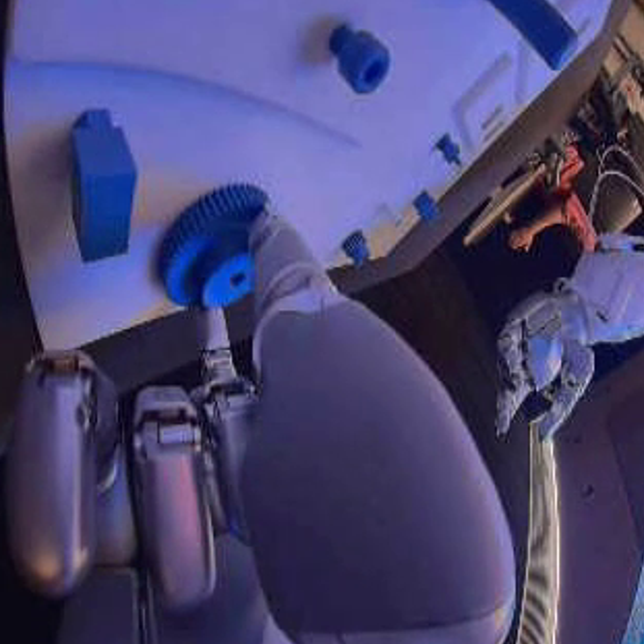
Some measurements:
Measure the point at (135, 139) to the point at (127, 100), straight line. Measure in cm. Answer in JSON.

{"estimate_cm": 1.2}

Measure the point at (334, 245) to the point at (162, 127), straight line. Measure in cm. Answer in JSON.

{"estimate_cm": 19.0}

Measure the point at (96, 189) to the point at (177, 63), straight line. Measure in cm. Answer in JSON.

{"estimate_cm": 3.5}

Compare the depth of the point at (96, 189) and the point at (135, 139); which is closer to the camera? Answer in JSON.

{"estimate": "point at (96, 189)"}

Quick one: the point at (334, 245) nearer the lens than the point at (127, 100)? Answer in JSON.

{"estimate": false}

